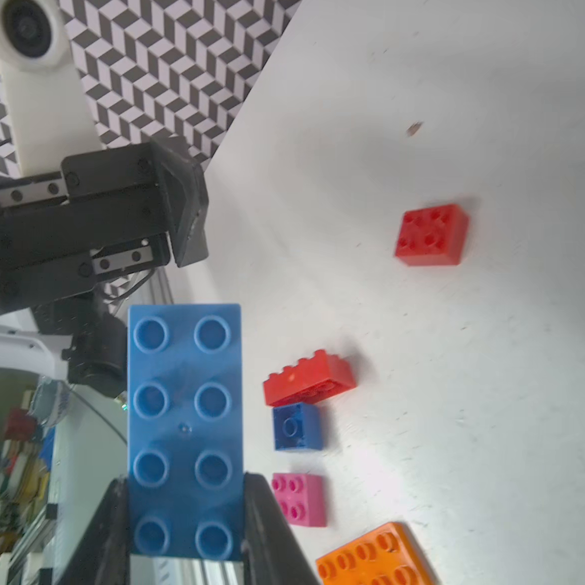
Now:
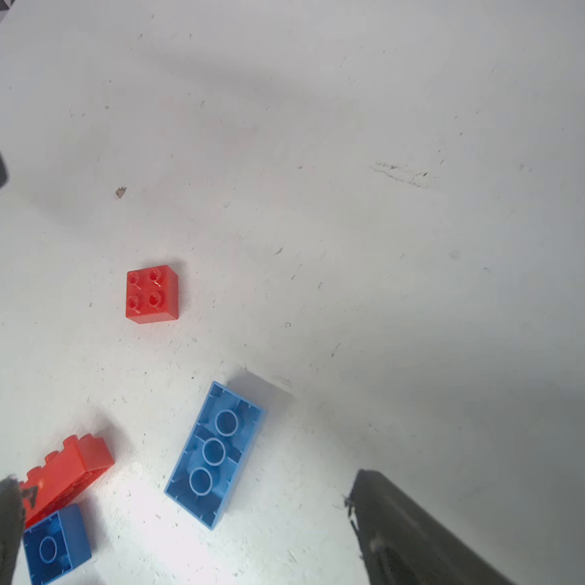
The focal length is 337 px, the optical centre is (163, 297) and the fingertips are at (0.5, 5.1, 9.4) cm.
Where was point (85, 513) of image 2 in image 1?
[323, 417]
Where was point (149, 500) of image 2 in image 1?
[384, 426]
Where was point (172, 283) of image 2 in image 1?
[459, 226]
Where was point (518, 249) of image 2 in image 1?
out of view
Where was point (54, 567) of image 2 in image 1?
[292, 440]
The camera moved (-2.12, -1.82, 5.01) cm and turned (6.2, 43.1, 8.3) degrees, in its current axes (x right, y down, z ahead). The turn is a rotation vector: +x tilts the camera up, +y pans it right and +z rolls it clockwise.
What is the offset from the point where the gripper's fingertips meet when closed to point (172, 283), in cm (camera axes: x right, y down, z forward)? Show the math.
Match in image 1: (459, 226)
Lens distortion: small
With the camera's turn undone = (459, 226) rotated by (-6.2, -43.1, -8.3) degrees = (144, 262)
Shift in x = 144 − 172 = -28 px
Pixels from centre = 144 − 163 = -19 px
Depth = (focal length × move right − pixels from centre × move ahead) ÷ shift = (337 × (-2.12) − (-19) × 5.01) ÷ (-28) = (-714.44 − (-95.19)) ÷ (-28) = -619.25 ÷ (-28) = 22.1 cm
Right of the camera = (x − centre x) × depth ÷ focal length = (172 − 163) × 22.1 ÷ 337 = 0.6 cm
Down from the camera = (y − centre y) × depth ÷ focal length = (283 − 297) × 22.1 ÷ 337 = -0.9 cm
Offset = (right, down, depth) − fingertips = (0.6, -0.9, 22.1) − (0.5, 5.1, 9.4) = (0.1, -6.0, 12.7) cm
Between the fingers? no
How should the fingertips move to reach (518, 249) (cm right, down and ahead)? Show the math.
Match in image 1: out of view, so can't triangulate
Depth ≈ 17.3 cm
Right of the camera = (x − centre x) × depth ÷ focal length = (518 − 163) × 17.3 ÷ 337 = 18.2 cm
Down from the camera = (y − centre y) × depth ÷ focal length = (249 − 297) × 17.3 ÷ 337 = -2.5 cm
Offset = (right, down, depth) − fingertips = (18.2, -2.5, 17.3) − (0.5, 5.1, 9.4) = (17.7, -7.6, 7.9) cm
Between the fingers? no
